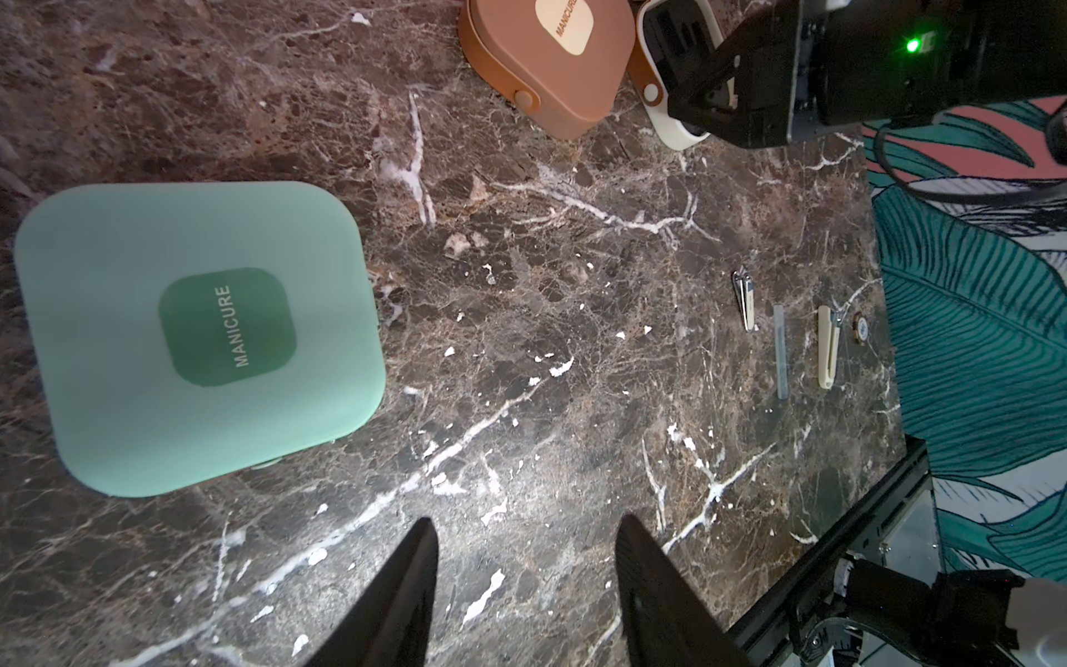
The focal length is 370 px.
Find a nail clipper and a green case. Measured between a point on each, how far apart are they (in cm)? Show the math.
Nail clipper: pixel (743, 299), depth ≈ 35.7 cm
Green case: pixel (197, 336), depth ≈ 14.1 cm
Difference across the image ≈ 33.5 cm
Depth difference = 35.7 − 14.1 = 21.6 cm
Total distance = √(difference across the image² + depth difference²) = √(33.5² + 21.6²) = 39.9 cm
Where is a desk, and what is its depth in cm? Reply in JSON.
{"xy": [576, 404], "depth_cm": 25.8}
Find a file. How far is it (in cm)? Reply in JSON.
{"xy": [780, 351], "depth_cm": 38.6}
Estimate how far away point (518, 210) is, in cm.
24.4
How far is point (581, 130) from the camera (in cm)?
25.2
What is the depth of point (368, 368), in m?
0.169
